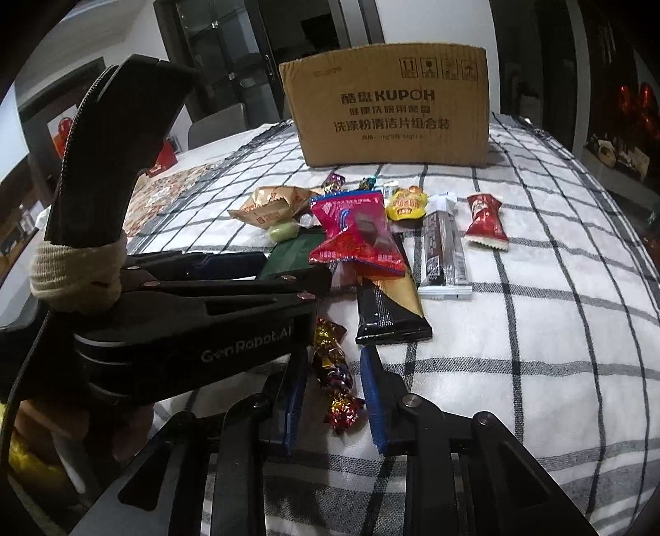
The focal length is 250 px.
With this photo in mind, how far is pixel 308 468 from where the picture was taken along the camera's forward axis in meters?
0.10

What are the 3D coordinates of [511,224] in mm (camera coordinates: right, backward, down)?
(150, -173, -50)

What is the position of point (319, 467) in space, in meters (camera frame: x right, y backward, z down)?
(-0.007, -0.095, 0.085)

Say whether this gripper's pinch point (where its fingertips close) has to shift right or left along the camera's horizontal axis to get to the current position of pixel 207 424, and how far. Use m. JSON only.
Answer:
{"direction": "left", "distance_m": 0.042}

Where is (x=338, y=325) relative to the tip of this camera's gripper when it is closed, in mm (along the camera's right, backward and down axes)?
(1, -9, -14)

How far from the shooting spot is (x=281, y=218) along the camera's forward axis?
198 mm

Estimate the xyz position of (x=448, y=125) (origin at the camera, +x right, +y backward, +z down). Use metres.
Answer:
(0.125, -0.217, -0.173)

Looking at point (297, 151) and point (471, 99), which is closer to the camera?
point (471, 99)

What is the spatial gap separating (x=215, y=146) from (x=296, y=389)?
0.90 metres

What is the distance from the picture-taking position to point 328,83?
21.6cm

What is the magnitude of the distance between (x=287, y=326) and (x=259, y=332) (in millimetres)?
11

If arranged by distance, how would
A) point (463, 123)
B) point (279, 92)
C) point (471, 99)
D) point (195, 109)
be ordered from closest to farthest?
point (471, 99)
point (463, 123)
point (279, 92)
point (195, 109)

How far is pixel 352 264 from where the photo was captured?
0.490ft

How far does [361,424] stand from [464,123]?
291 mm

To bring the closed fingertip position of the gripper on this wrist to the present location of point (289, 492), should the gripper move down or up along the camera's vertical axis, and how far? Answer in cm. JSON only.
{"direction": "down", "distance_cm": 6.1}

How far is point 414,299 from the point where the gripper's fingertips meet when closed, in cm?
5.2

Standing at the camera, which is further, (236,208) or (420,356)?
(236,208)

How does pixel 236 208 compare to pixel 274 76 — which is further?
pixel 274 76

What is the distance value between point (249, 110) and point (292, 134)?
145.6 centimetres

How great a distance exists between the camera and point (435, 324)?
13.4cm

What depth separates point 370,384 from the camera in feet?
0.29

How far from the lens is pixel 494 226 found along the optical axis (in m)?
0.16

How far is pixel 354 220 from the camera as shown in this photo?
152mm

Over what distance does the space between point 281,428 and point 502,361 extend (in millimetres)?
113

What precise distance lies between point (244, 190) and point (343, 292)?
0.804ft

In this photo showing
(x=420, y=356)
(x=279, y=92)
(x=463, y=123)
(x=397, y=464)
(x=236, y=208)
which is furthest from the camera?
(x=279, y=92)

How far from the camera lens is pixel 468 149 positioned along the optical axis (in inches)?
9.13
